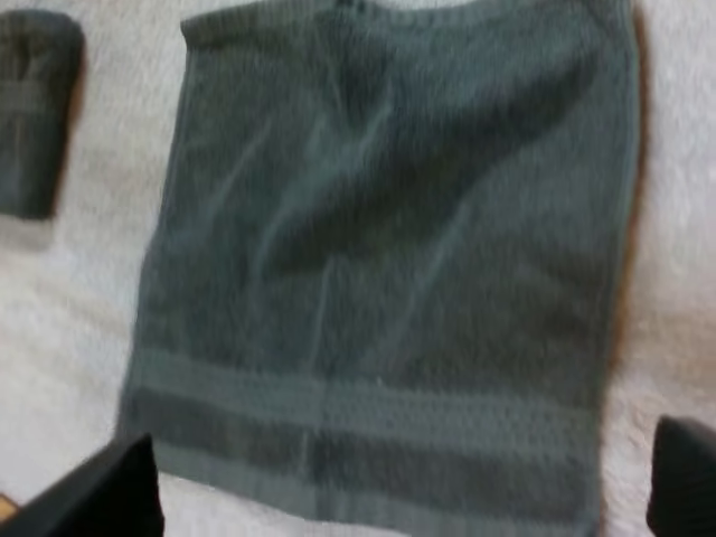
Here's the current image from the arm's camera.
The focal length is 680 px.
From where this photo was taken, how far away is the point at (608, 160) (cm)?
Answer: 31.7 cm
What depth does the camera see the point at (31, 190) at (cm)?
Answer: 46.8 cm
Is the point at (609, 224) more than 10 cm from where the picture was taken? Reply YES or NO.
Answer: YES
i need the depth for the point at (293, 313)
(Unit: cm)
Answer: 38.4 cm
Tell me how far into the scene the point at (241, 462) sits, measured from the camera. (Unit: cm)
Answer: 39.6 cm
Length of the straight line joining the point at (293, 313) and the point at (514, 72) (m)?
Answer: 0.173 m
